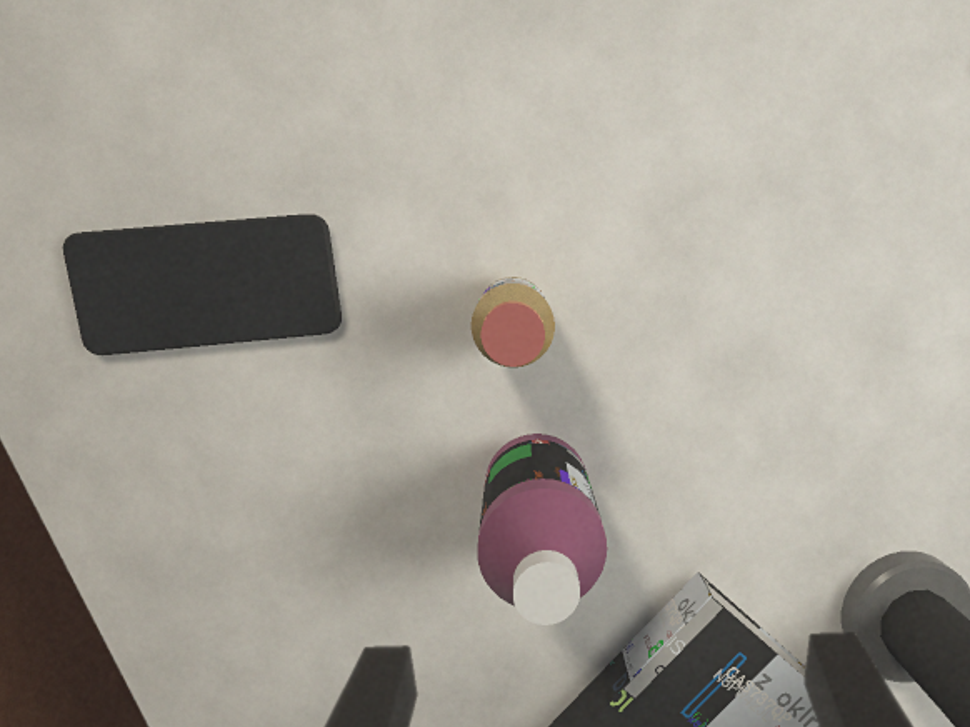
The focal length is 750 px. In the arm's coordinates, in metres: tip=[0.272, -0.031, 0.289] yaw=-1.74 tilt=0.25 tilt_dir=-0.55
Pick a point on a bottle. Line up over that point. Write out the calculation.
Bottle: pixel (512, 322)
Spot straight below the gripper: (537, 343)
Offset right in the picture ≈ -0.015 m
Offset up in the picture ≈ 0.026 m
Picture right, in the arm's axes = (cos(yaw), sin(yaw)) = (cos(-1.74), sin(-1.74)) = (-0.168, -0.986)
Picture up, in the arm's axes = (-sin(yaw), cos(yaw)) = (0.986, -0.168)
Move = offset right · picture right + offset up · picture up = -0.015 · (-0.168, -0.986) + 0.026 · (0.986, -0.168) = (0.028, 0.010) m
Goal = tip + move = (0.272, -0.031) + (0.028, 0.010) = (0.300, -0.021) m
Length of the move = √(0.028² + 0.010²) = 0.030 m
Lined up before the move (within 0.02 m)? 0.030 ≥ 0.02, so no
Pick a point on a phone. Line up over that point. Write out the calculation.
Phone: pixel (202, 284)
Spot straight below the gripper: (537, 343)
Offset right in the picture ≈ -0.193 m
Offset up in the picture ≈ 0.043 m
Picture right, in the arm's axes = (cos(yaw), sin(yaw)) = (cos(-1.74), sin(-1.74)) = (-0.168, -0.986)
Picture up, in the arm's axes = (-sin(yaw), cos(yaw)) = (0.986, -0.168)
Move = offset right · picture right + offset up · picture up = -0.193 · (-0.168, -0.986) + 0.043 · (0.986, -0.168) = (0.075, 0.183) m
Goal = tip + move = (0.272, -0.031) + (0.075, 0.183) = (0.347, 0.152) m
Length of the move = √(0.075² + 0.183²) = 0.198 m
Lined up before the move (within 0.02 m)? 0.198 ≥ 0.02, so no
